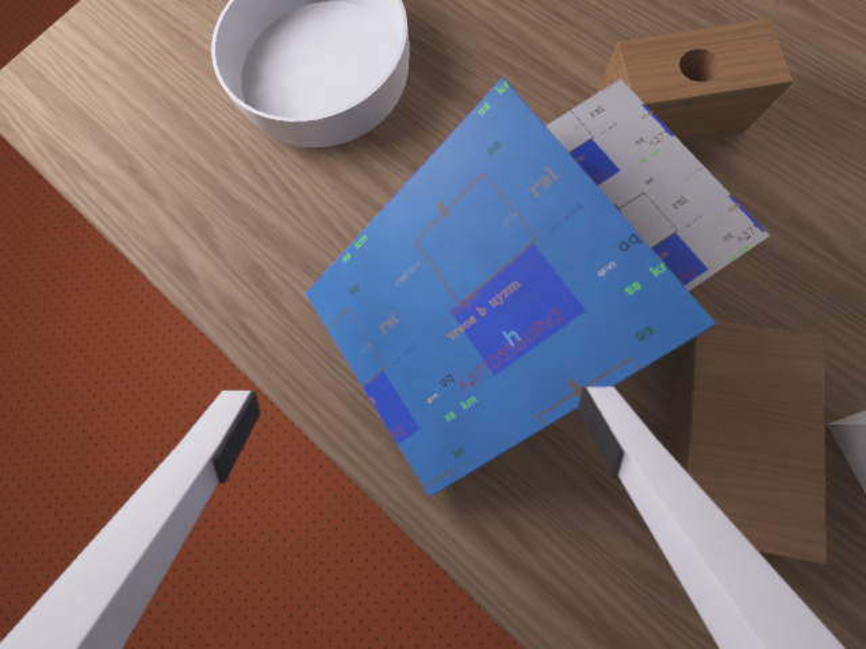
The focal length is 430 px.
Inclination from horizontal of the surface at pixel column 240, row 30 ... 84 deg
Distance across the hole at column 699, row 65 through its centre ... 2.3 cm
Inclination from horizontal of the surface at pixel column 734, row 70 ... 0 deg
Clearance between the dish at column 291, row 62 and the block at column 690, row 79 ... 13.5 cm
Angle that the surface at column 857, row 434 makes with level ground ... 90 deg
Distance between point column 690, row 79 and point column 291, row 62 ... 28.4 cm
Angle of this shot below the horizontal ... 77 deg
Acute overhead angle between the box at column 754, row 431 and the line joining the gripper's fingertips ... 79 deg
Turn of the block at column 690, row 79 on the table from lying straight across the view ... 7 deg
